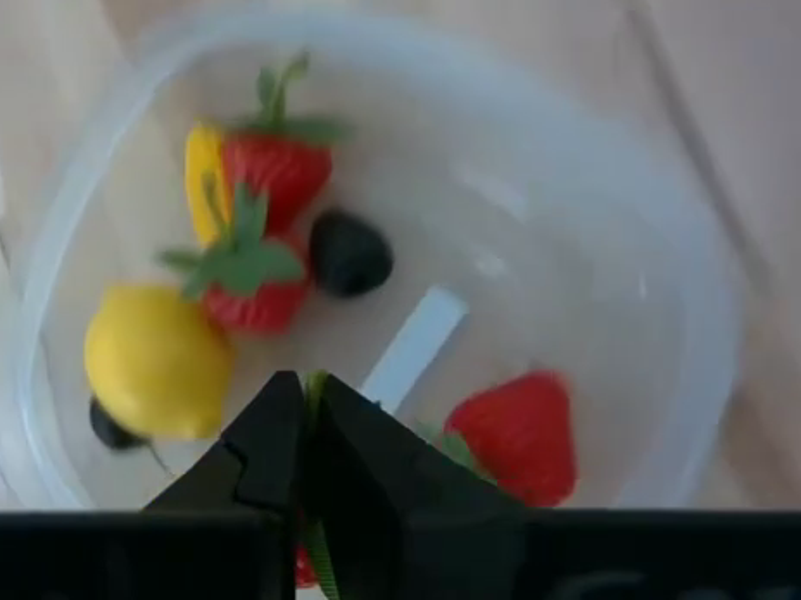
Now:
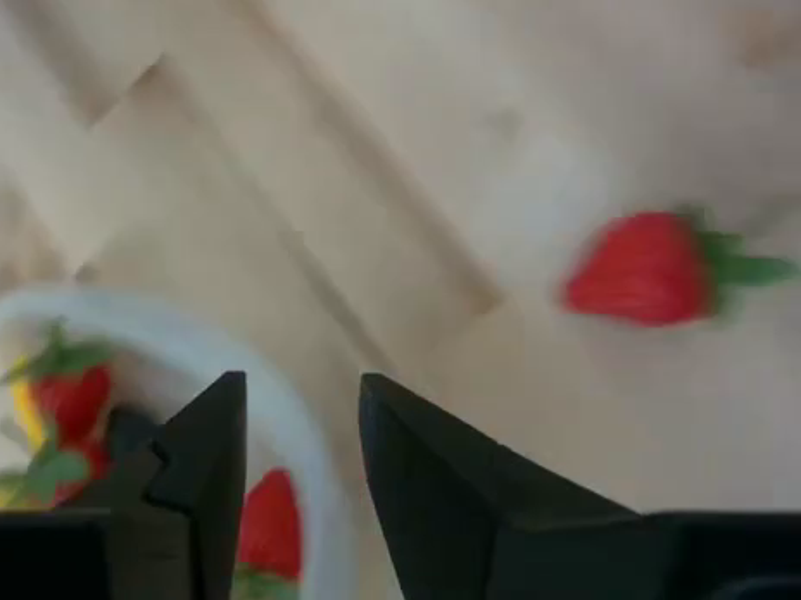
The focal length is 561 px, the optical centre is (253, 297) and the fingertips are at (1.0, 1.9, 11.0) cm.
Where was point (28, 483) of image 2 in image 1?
[209, 275]
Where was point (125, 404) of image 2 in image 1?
[338, 212]
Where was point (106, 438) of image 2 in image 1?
[313, 248]
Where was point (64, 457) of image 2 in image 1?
[271, 251]
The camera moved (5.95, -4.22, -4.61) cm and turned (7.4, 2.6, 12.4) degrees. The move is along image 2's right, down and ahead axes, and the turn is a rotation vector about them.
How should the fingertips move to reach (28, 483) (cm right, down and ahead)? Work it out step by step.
Match in image 1: (209, 275)
Lens distortion: small
Without the rotation = (209, 275) rotated by (-7.4, -2.6, -12.4) degrees = (187, 360)
Parallax in x = 187 − 28 = 159 px
Pixels from centre = 187 − 253 = -66 px
Depth = (focal length × move right − pixels from centre × move ahead) / parallax = (561 × 5.95 − (-66) × (-4.61)) / 159 = (3337.95 − 304.26) / 159 = 3033.69 / 159 = 19.1 cm
Right of the camera = (x − centre x) × depth / focal length = (28 − 253) × 19.1 / 561 = -7.7 cm
Down from the camera = (y − centre y) × depth / focal length = (483 − 297) × 19.1 / 561 = 6.3 cm
Offset = (right, down, depth) − fingertips = (-7.7, 6.3, 19.1) − (1.0, 1.9, 11.0) = (-8.7, 4.4, 8.1) cm
Would the fingertips close on that exact spot? no
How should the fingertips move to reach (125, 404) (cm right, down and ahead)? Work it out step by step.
Match in image 1: (338, 212)
Lens distortion: small
Without the rotation = (338, 212) rotated by (-7.4, -2.6, -12.4) degrees = (299, 272)
Parallax in x = 299 − 125 = 174 px
Pixels from centre = 299 − 253 = 46 px
Depth = (focal length × move right − pixels from centre × move ahead) / parallax = (561 × 5.95 − 46 × (-4.61)) / 174 = (3337.95 − (-212.06)) / 174 = 3550.01 / 174 = 20.4 cm
Right of the camera = (x − centre x) × depth / focal length = (125 − 253) × 20.4 / 561 = -4.7 cm
Down from the camera = (y − centre y) × depth / focal length = (404 − 297) × 20.4 / 561 = 3.9 cm
Offset = (right, down, depth) − fingertips = (-4.7, 3.9, 20.4) − (1.0, 1.9, 11.0) = (-5.7, 2.0, 9.4) cm
Would the fingertips close on that exact spot? no
